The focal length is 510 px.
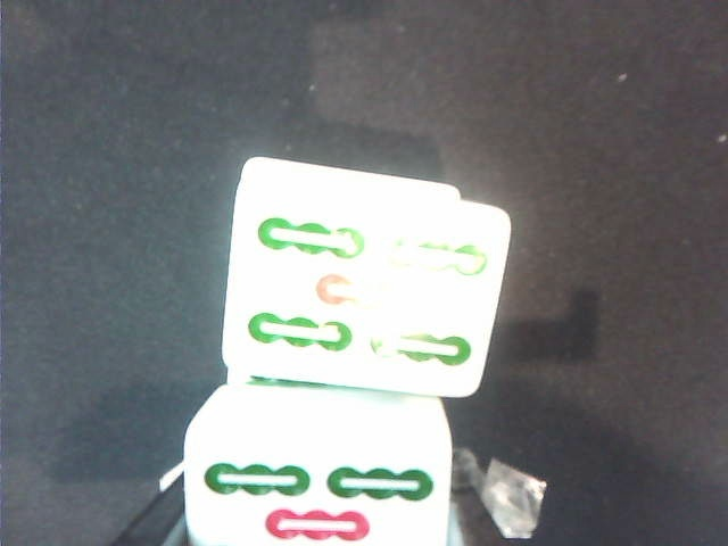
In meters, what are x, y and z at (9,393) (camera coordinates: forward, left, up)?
(0.130, 0.092, -0.030)

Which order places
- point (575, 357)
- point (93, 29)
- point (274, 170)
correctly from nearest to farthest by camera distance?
point (274, 170) → point (93, 29) → point (575, 357)

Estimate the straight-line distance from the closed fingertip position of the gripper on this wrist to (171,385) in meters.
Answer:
0.057

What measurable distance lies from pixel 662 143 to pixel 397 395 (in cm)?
9.3

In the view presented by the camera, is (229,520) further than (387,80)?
No

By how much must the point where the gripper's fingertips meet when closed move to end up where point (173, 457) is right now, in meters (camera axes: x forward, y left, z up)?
(0.041, 0.043, -0.010)

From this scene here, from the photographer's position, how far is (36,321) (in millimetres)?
127

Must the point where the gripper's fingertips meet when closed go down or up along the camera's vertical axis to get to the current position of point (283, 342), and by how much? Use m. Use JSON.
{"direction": "up", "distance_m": 0.027}

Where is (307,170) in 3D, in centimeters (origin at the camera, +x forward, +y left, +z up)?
(8.2, 1.0, 1.7)

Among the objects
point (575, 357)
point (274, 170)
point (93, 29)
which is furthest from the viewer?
point (575, 357)

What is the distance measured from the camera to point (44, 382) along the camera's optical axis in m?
0.130

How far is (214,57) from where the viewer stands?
118 millimetres

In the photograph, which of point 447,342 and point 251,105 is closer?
point 447,342

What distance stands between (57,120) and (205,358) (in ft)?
0.214

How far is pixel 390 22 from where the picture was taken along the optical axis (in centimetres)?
11.9

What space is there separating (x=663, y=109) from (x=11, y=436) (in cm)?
18.2

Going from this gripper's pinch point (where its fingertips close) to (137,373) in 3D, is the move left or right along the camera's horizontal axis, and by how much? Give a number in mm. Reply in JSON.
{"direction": "left", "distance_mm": 51}

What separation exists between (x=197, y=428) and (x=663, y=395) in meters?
0.121

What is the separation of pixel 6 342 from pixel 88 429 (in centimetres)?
2.9

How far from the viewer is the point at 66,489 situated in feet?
0.446

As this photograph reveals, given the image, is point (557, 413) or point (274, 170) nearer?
point (274, 170)

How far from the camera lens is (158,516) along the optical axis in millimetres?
80

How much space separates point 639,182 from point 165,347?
125 millimetres

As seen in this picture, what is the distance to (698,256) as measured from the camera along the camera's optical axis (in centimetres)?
13.3

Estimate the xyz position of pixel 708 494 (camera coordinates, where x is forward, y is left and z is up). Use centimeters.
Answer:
(14.7, -9.5, -6.3)

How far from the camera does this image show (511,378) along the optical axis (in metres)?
0.137

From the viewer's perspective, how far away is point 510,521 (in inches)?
4.01
